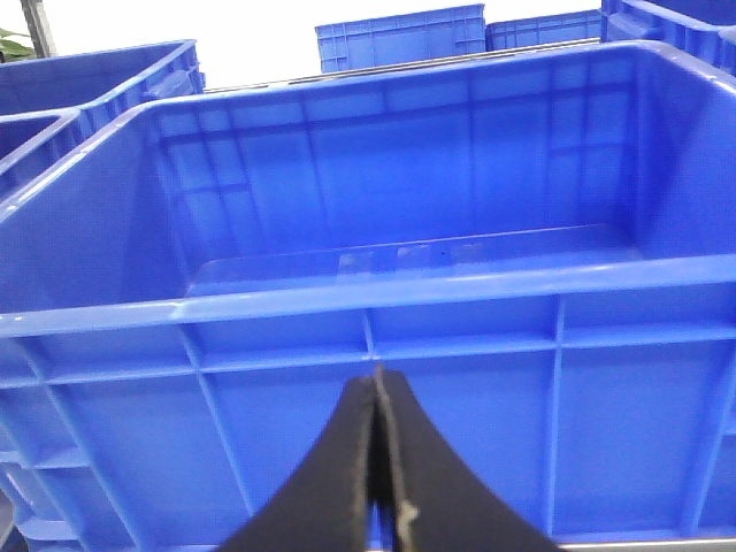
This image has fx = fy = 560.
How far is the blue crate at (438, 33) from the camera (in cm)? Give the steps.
True span ≈ 37.7 cm
Edges: (320, 49), (483, 27)
Apparent span = √((483 - 320)² + (49 - 27)²) = 164 px
Distance = focal length × true span / apparent span = 560 × 37.7 / 164 = 128.7 cm
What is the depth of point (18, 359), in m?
0.218
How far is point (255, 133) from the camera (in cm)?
47.8
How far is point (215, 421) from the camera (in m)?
0.225
